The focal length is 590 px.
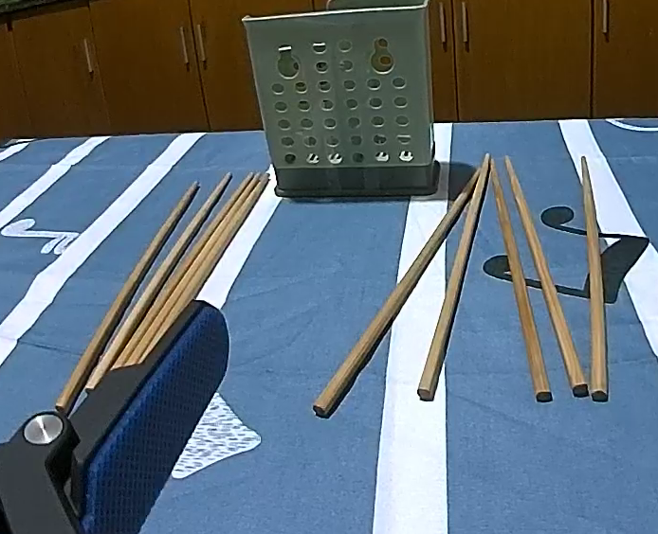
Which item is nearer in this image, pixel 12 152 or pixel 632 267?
pixel 632 267

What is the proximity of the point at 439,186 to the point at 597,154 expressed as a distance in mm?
143

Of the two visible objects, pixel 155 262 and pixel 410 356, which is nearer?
pixel 410 356

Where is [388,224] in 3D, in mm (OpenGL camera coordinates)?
(42, 30, -411)

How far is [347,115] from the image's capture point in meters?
0.42

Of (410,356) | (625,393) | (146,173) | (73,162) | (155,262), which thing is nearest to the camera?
(625,393)

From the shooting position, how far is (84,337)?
1.122 ft

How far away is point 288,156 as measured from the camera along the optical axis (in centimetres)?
45.1

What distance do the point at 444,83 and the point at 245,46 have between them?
0.59m

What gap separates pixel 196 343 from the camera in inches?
4.39

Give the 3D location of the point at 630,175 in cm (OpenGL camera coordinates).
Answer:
(23.5, 6.6, -41.2)

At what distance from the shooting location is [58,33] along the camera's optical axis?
5.602ft

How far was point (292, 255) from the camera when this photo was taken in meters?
0.40

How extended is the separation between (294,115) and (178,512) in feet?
0.97

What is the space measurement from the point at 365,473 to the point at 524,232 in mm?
205

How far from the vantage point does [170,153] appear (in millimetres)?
582

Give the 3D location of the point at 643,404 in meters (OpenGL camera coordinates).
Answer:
(0.136, -0.069, -0.234)

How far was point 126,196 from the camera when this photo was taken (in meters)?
0.51

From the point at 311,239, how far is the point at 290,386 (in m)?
0.14

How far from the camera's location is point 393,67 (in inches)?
15.23

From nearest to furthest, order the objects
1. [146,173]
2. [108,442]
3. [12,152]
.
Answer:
[108,442] → [146,173] → [12,152]

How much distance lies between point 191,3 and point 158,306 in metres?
1.46

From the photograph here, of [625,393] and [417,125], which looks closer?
[625,393]
